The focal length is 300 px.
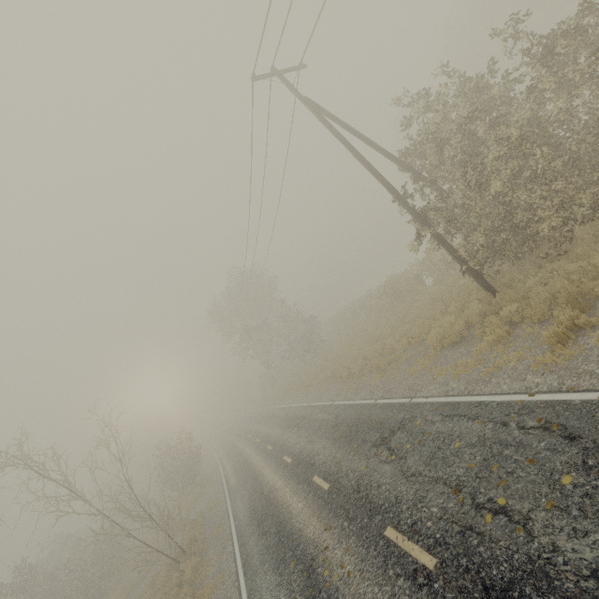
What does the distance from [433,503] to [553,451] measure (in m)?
2.33

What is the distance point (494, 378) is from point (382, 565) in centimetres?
498

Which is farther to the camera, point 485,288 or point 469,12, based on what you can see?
point 469,12

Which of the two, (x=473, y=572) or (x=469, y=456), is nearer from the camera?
(x=473, y=572)

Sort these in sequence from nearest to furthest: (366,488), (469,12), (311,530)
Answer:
1. (366,488)
2. (311,530)
3. (469,12)

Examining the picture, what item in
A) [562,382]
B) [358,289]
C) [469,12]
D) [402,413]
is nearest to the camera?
[562,382]

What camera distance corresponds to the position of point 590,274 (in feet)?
25.6

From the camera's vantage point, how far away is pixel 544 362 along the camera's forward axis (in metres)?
6.77

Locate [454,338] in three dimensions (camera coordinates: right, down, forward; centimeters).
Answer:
(545, 137, 1053)

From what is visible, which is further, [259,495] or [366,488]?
[259,495]

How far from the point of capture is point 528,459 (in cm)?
504

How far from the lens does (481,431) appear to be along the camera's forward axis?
6.33m

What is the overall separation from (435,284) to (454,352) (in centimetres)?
852

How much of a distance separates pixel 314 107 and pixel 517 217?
8163 millimetres

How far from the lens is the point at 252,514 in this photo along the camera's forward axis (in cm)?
1284

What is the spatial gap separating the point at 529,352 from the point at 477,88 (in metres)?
8.75

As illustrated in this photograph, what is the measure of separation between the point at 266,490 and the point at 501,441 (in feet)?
36.7

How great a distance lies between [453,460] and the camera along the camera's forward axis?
6.27 meters

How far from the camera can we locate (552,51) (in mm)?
8023

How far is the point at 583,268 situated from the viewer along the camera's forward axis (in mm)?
7953

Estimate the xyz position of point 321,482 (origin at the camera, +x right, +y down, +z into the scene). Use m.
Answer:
(0.73, 6.10, 9.99)

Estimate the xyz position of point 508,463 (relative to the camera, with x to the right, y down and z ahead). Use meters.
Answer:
(3.66, 2.88, 5.24)

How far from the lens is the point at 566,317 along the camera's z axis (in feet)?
22.7
